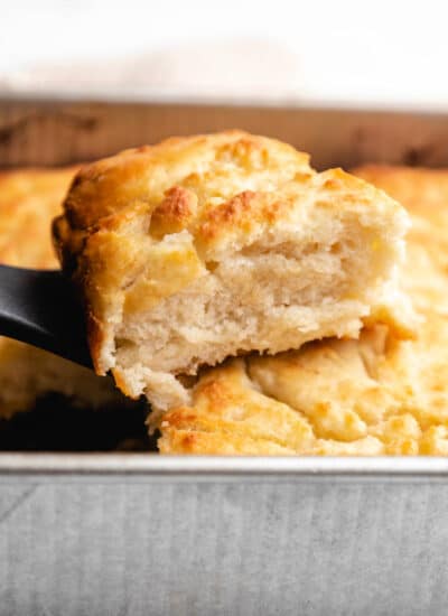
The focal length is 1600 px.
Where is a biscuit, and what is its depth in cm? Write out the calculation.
Location: (222, 255)
Endpoints: (67, 272), (400, 239)
Span in the image = sqrt((400 - 67)^2 + (272 - 239)^2) = 335 px
Physical span ≈ 7.5 cm
Distance = focal length * physical span / span in the image = 1600 * 7.5 / 335 = 35.8 cm
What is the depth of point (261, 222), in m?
0.35
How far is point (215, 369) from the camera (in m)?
0.36
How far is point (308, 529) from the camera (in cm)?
31.7
